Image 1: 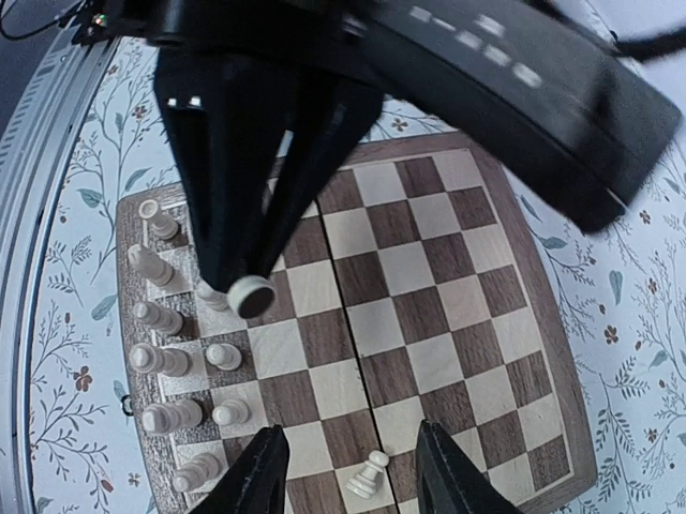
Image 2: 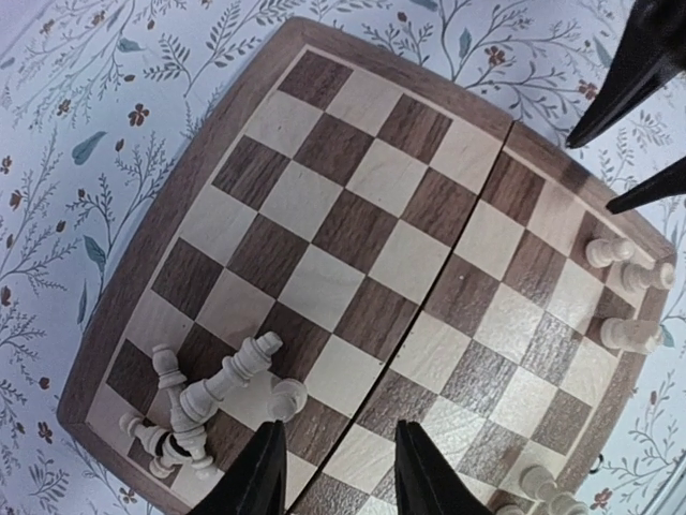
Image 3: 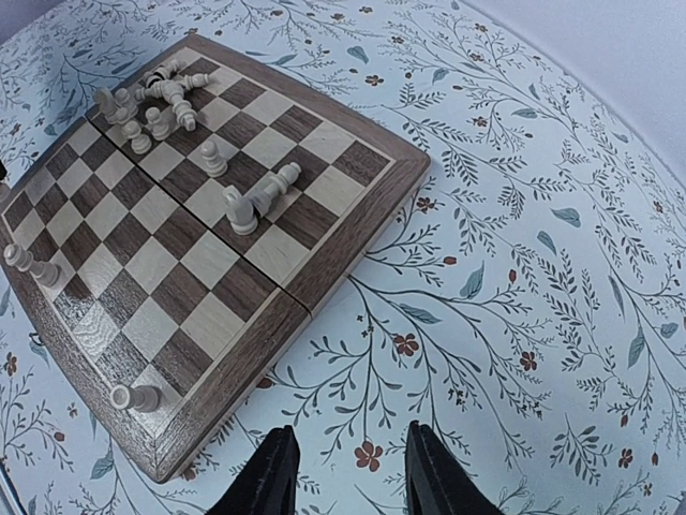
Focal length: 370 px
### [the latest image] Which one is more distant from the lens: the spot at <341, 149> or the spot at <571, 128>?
the spot at <571, 128>

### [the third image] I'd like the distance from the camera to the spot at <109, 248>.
219mm

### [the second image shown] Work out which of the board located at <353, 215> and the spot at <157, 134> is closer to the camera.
the board located at <353, 215>

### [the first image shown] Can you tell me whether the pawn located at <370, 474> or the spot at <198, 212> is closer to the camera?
the spot at <198, 212>

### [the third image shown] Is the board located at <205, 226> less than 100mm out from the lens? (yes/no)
no

